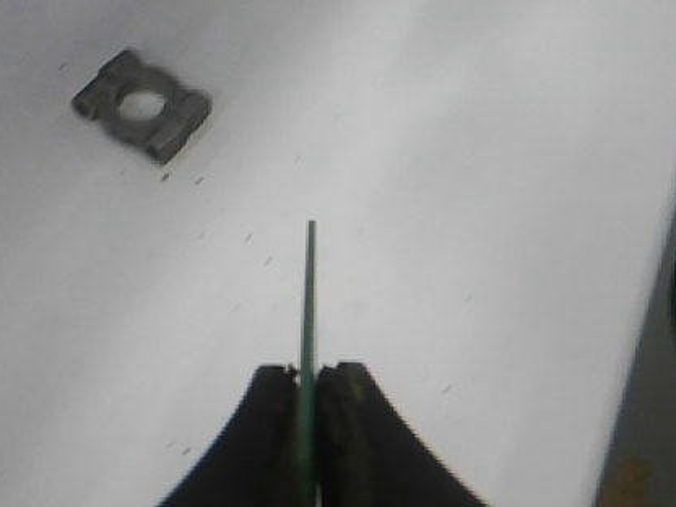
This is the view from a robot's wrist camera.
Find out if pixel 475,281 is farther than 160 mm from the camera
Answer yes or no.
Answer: yes
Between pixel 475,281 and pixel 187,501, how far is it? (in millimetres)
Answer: 272 mm
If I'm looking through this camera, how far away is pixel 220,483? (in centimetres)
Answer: 8.5 cm
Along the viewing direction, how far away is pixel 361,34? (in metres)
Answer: 0.418 m
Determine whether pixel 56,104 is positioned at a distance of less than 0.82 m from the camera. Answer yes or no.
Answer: yes
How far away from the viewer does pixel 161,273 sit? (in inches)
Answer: 12.8 in
